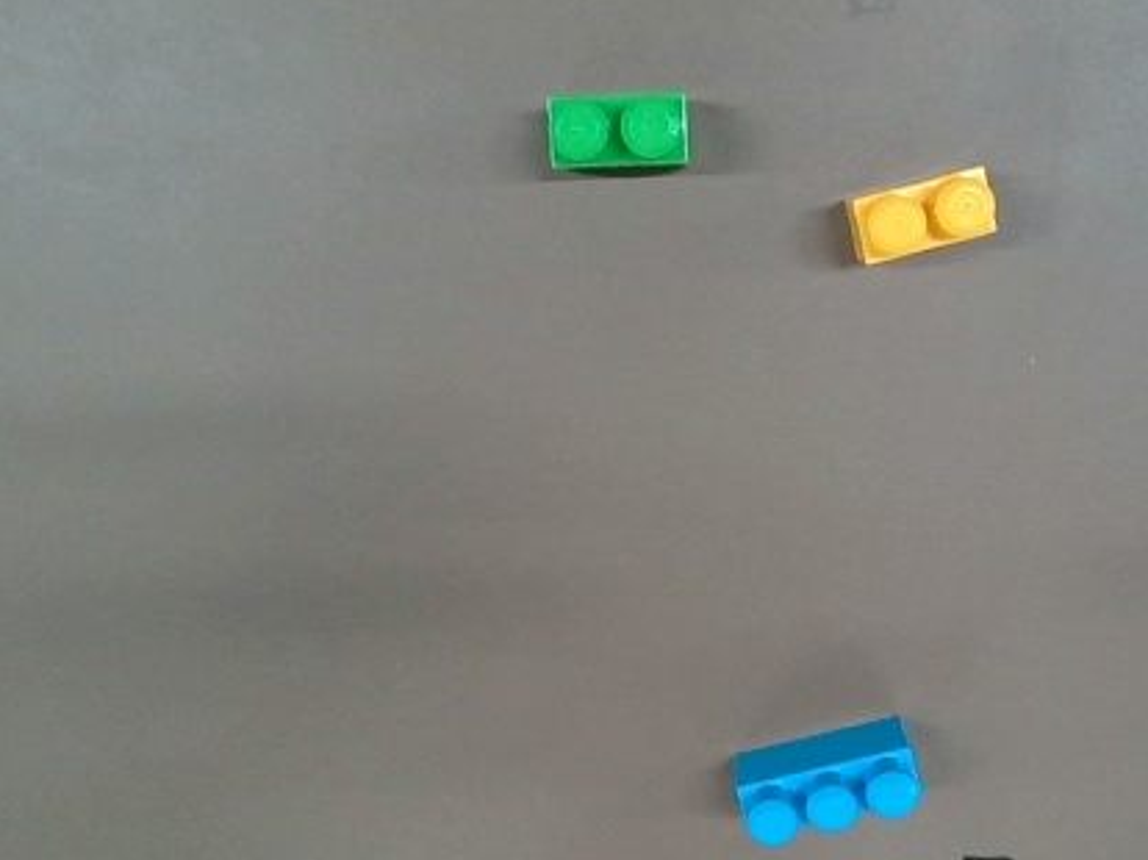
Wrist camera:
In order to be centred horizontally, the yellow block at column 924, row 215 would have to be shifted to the left.
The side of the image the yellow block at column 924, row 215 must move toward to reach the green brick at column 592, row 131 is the left.
